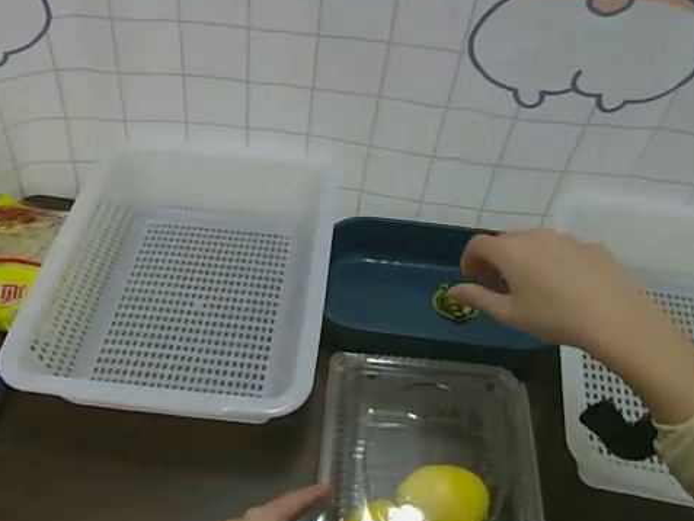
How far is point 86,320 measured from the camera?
750 millimetres

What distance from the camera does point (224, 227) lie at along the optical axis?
2.853 feet

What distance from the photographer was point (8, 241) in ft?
2.568

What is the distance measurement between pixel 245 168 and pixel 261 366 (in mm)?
253

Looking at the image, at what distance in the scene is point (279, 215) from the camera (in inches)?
33.82

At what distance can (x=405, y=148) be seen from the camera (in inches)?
31.08

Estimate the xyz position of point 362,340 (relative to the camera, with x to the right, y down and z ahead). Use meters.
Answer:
(0.014, 0.088, 0.753)

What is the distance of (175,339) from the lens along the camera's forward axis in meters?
0.754

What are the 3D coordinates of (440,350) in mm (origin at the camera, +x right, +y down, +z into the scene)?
(91, 96, 742)

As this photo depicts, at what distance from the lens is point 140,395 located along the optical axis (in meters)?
0.615

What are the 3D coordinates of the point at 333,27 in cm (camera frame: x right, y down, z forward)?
(-1.4, -25.1, 67.9)

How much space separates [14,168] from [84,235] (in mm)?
181

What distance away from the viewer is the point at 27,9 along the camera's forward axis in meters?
0.670

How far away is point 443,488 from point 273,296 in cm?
28.7

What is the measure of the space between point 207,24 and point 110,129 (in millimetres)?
207

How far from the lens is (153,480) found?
662 millimetres
